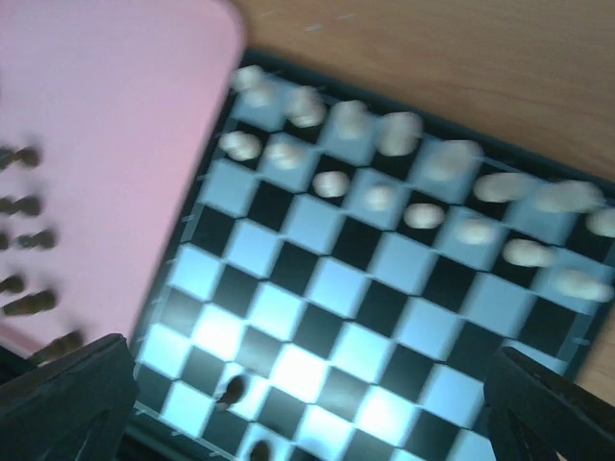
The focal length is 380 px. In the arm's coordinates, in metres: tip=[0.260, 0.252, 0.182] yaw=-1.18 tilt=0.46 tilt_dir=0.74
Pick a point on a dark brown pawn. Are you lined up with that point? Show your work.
Dark brown pawn: pixel (71, 341)
Spot straight below the gripper: (353, 277)
Offset right in the image ≈ -0.218 m
Offset up in the image ≈ -0.057 m
Image right, in the arm's axes = (cos(yaw), sin(yaw)) = (cos(-1.18), sin(-1.18)) = (0.381, -0.925)
Image up, in the arm's axes = (-sin(yaw), cos(yaw)) = (0.925, 0.381)
Move = offset right × image right + offset up × image up = -0.218 × (0.381, -0.925) + (-0.057) × (0.925, 0.381) = (-0.136, 0.180) m
Goal = tip + move = (0.260, 0.252) + (-0.136, 0.180) = (0.124, 0.432) m
Length of the move = √((-0.136)² + 0.180²) = 0.226 m
Lined up (within 0.02 m)? 0.226 ≥ 0.02, so no
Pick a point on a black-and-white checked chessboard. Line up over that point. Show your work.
Black-and-white checked chessboard: pixel (366, 322)
Spot straight below the gripper: (353, 277)
Offset right in the image ≈ 0.009 m
Offset up in the image ≈ -0.029 m
Image right, in the arm's axes = (cos(yaw), sin(yaw)) = (cos(-1.18), sin(-1.18)) = (0.381, -0.925)
Image up, in the arm's axes = (-sin(yaw), cos(yaw)) = (0.925, 0.381)
Move = offset right × image right + offset up × image up = 0.009 × (0.381, -0.925) + (-0.029) × (0.925, 0.381) = (-0.023, -0.019) m
Goal = tip + move = (0.260, 0.252) + (-0.023, -0.019) = (0.237, 0.233) m
Length of the move = √((-0.023)² + (-0.019)²) = 0.030 m
Lined up before the move (within 0.02 m)? 0.030 ≥ 0.02, so no
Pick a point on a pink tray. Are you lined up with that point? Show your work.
Pink tray: pixel (113, 85)
Spot straight below the gripper: (353, 277)
Offset right in the image ≈ -0.185 m
Offset up in the image ≈ 0.141 m
Image right, in the arm's axes = (cos(yaw), sin(yaw)) = (cos(-1.18), sin(-1.18)) = (0.381, -0.925)
Image up, in the arm's axes = (-sin(yaw), cos(yaw)) = (0.925, 0.381)
Move = offset right × image right + offset up × image up = -0.185 × (0.381, -0.925) + 0.141 × (0.925, 0.381) = (0.060, 0.225) m
Goal = tip + move = (0.260, 0.252) + (0.060, 0.225) = (0.320, 0.477) m
Length of the move = √(0.060² + 0.225²) = 0.233 m
Lined up (within 0.02 m)? 0.233 ≥ 0.02, so no
